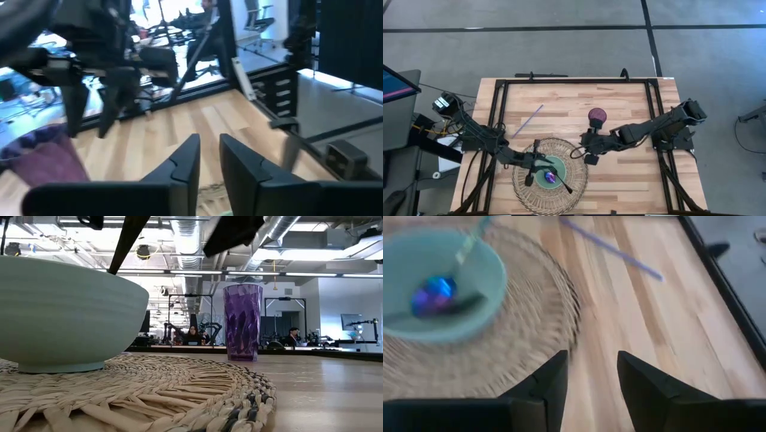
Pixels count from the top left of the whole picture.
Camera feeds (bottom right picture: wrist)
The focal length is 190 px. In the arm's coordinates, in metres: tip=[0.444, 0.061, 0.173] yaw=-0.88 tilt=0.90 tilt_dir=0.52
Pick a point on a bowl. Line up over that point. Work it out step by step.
Bowl: pixel (419, 324)
Spot straight below the gripper: (555, 403)
Offset right in the picture ≈ -0.180 m
Offset up in the picture ≈ 0.082 m
Picture right, in the arm's axes = (cos(yaw), sin(yaw)) = (cos(-0.88), sin(-0.88)) = (0.637, -0.771)
Picture up, in the arm's axes = (-sin(yaw), cos(yaw)) = (0.771, 0.637)
Move = offset right × picture right + offset up × picture up = -0.180 × (0.637, -0.771) + 0.082 × (0.771, 0.637) = (-0.051, 0.191) m
Goal = tip + move = (0.444, 0.061) + (-0.051, 0.191) = (0.393, 0.252) m
Distance to move = √((-0.051)² + 0.191²) = 0.198 m
Lined up before the move (within 0.02 m)? 0.198 ≥ 0.02, so no
